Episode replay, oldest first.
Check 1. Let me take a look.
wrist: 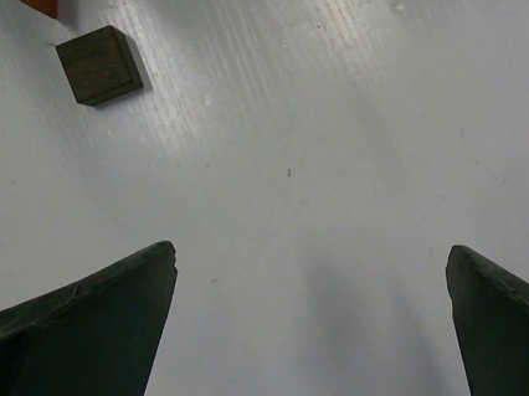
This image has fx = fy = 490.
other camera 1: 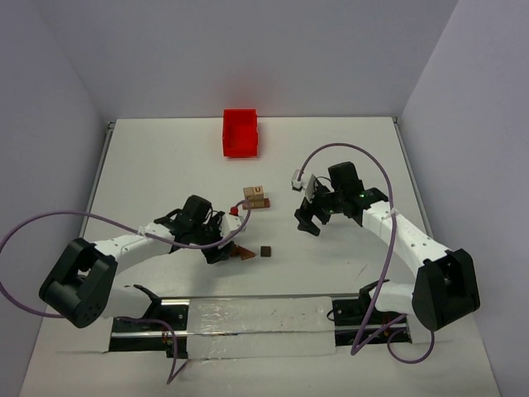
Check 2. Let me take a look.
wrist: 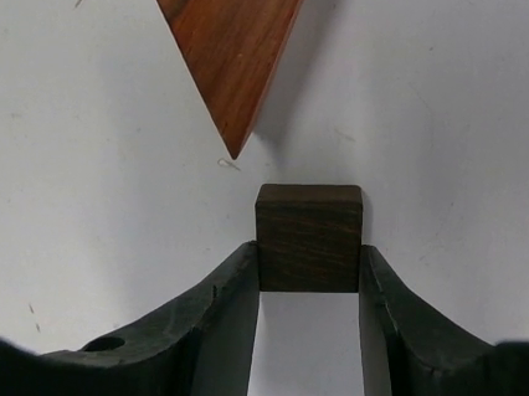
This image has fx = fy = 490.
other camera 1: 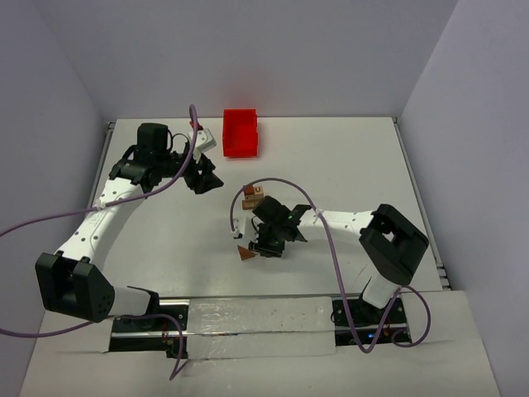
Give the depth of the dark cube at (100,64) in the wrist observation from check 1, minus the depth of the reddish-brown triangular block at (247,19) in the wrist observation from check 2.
5.1 inches
